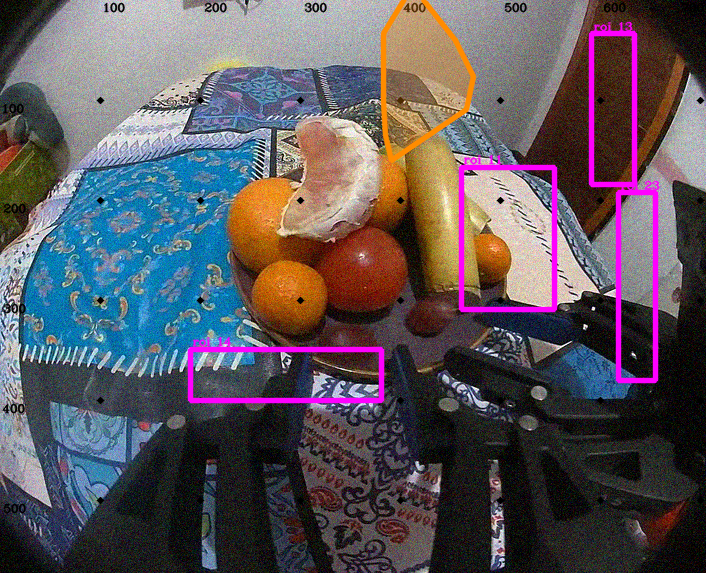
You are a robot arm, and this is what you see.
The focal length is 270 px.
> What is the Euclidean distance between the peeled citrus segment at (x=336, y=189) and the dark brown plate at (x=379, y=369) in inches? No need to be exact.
4 inches
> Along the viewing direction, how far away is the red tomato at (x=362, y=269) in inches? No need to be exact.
5 inches
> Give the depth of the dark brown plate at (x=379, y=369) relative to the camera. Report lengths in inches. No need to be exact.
5 inches
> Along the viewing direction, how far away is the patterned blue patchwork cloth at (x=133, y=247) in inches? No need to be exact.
6 inches
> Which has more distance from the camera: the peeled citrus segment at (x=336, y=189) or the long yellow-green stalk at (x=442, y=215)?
the long yellow-green stalk
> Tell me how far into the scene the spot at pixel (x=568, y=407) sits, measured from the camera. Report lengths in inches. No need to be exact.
3 inches
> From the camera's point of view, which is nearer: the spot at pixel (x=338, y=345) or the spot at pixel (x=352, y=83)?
the spot at pixel (x=338, y=345)
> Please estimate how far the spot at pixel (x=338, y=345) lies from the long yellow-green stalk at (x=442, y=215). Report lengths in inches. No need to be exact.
4 inches
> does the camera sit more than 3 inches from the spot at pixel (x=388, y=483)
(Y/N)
Y
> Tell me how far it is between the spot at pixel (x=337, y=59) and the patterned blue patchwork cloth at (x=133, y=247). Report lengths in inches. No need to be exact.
49 inches
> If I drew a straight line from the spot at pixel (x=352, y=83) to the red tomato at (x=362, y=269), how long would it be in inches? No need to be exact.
18 inches
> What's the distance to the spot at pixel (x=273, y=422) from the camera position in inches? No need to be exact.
3 inches
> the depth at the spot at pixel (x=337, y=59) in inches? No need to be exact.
36 inches
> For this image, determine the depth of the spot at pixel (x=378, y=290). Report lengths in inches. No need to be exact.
5 inches
